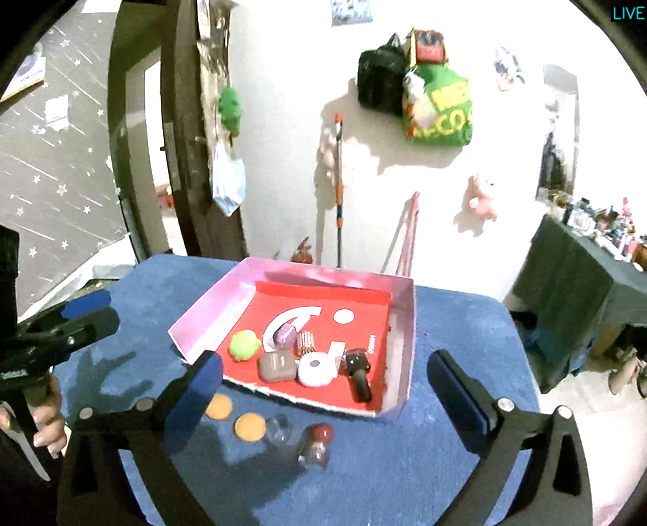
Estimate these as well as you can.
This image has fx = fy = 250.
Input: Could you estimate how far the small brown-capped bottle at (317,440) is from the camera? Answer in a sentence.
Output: Looking through the camera, the small brown-capped bottle at (317,440) is about 223 mm away.
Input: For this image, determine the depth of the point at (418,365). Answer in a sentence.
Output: The camera is separated from the point at (418,365) by 326 mm.
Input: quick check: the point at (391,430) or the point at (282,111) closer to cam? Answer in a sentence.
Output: Comparing the point at (391,430) with the point at (282,111), the nearer to the camera is the point at (391,430).
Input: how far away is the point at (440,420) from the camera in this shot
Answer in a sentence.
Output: The camera is separated from the point at (440,420) by 248 mm.
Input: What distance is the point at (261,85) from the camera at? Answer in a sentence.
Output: The estimated depth of the point at (261,85) from the camera is 1023 mm.
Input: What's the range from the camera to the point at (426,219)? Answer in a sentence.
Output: The distance between the camera and the point at (426,219) comes out to 1212 mm.
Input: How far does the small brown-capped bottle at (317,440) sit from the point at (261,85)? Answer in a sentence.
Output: distance from the point at (261,85) to the small brown-capped bottle at (317,440) is roughly 1521 mm
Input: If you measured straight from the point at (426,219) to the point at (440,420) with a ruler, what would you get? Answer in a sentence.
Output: The distance of the point at (426,219) from the point at (440,420) is about 1153 mm.
